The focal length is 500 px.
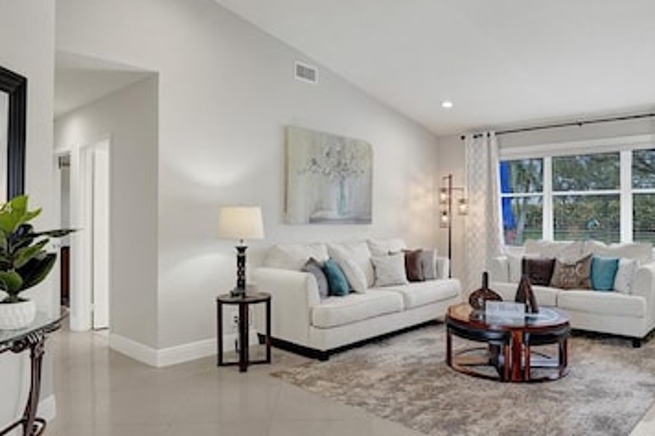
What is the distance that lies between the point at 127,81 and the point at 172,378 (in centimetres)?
254

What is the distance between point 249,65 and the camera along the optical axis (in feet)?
16.0

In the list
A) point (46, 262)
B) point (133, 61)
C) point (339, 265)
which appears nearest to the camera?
point (46, 262)

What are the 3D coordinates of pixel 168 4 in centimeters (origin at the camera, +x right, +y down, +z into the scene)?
(-130, -178, 426)

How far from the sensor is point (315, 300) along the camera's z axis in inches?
169

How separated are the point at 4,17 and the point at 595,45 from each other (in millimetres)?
4299

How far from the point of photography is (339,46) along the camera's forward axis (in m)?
5.08

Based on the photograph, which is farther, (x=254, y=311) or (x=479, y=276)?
(x=479, y=276)

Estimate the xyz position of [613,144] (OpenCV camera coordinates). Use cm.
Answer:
(344, -88, 573)

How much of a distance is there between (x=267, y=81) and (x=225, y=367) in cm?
271

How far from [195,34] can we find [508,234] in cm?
470

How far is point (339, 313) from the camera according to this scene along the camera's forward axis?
167 inches

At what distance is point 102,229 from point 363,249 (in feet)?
9.04

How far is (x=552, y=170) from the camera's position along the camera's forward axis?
20.8ft

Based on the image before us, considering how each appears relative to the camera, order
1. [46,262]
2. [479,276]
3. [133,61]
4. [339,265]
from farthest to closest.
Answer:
[479,276], [339,265], [133,61], [46,262]

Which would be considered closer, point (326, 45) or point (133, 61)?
point (133, 61)

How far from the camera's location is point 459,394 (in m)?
3.33

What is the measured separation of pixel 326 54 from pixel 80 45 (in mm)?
2399

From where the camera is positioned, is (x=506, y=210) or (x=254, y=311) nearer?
(x=254, y=311)

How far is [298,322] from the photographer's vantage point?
432 centimetres

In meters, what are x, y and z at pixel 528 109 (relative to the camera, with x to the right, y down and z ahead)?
(2.48, -1.33, 5.94)

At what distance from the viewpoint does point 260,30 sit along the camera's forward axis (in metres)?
4.96

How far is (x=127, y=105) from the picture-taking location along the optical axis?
15.2 feet
